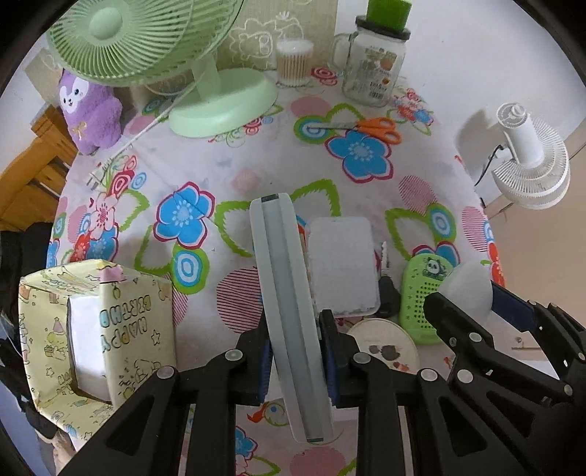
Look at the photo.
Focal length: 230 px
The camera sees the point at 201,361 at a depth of 18.4 cm.
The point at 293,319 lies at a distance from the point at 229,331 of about 12.7 cm.
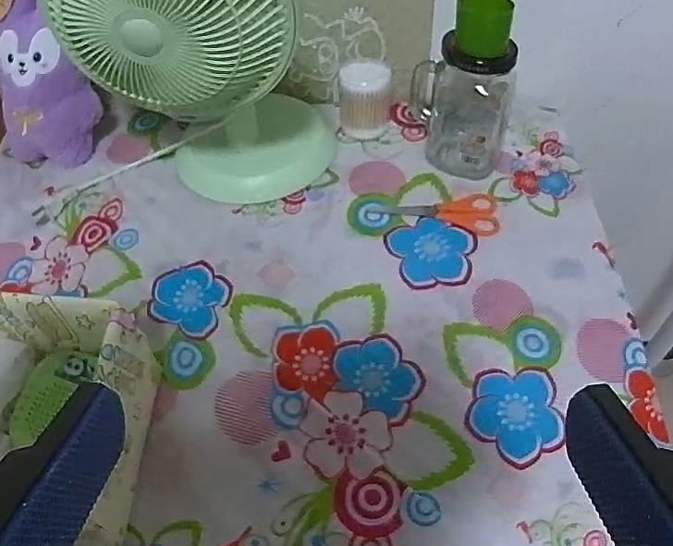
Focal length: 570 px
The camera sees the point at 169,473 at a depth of 38.9 cm.
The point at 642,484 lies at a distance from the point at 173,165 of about 59.1 cm.
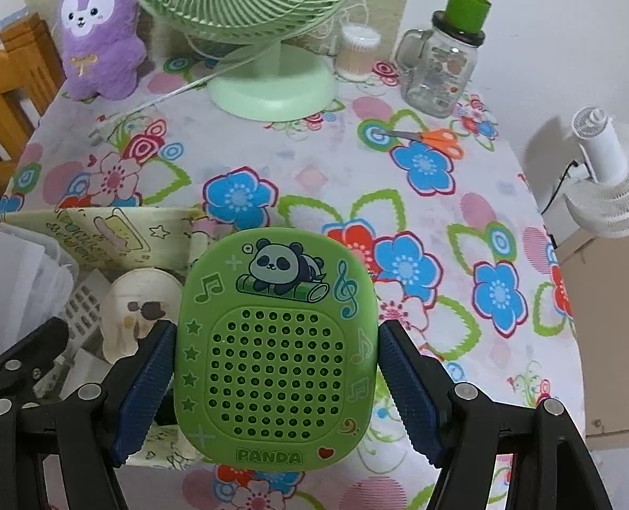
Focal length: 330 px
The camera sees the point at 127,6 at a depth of 27.1 cm.
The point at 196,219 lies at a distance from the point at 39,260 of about 10.0 cm.
